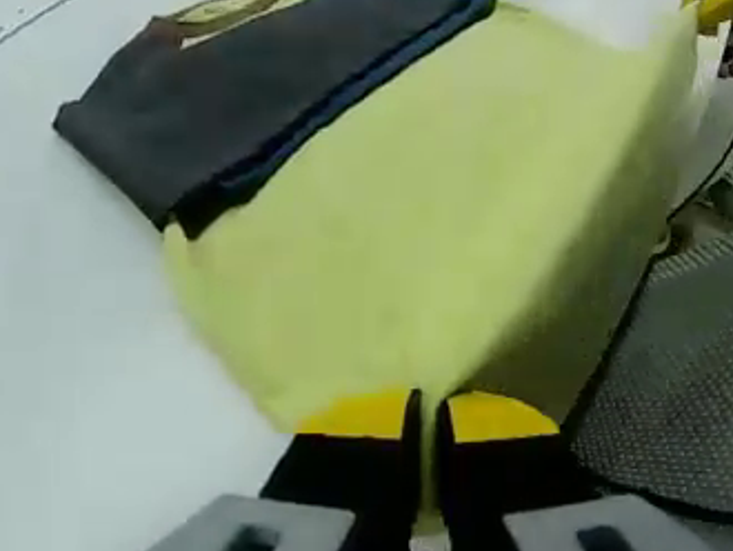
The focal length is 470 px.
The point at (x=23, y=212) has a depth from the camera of 23.8 cm.
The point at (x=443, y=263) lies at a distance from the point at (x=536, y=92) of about 15.1 cm.
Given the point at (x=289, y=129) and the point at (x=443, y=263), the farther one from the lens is the point at (x=289, y=129).
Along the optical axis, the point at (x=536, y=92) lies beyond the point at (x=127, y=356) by 8.2 cm.
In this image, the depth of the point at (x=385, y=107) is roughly 27.3 cm.
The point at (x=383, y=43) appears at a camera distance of 30.3 cm.
